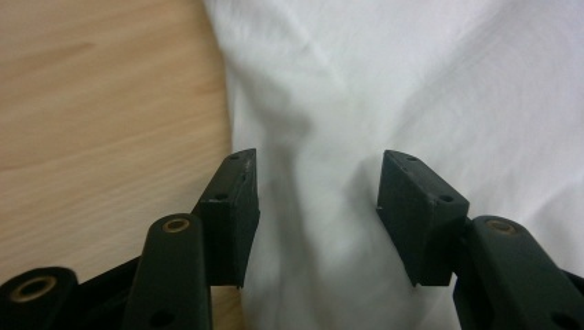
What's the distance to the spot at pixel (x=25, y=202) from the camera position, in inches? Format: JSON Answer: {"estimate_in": 4.6}
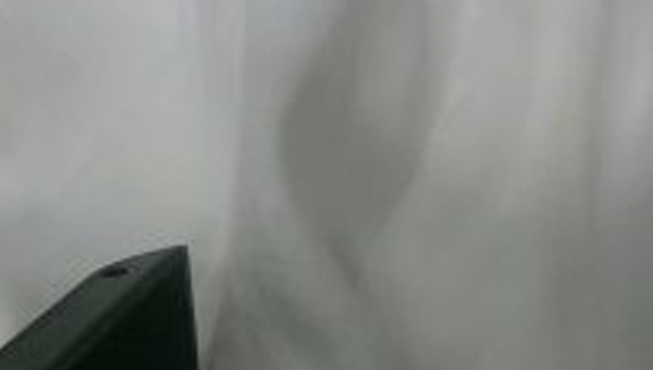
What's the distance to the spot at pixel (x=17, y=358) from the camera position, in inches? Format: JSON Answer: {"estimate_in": 2.7}
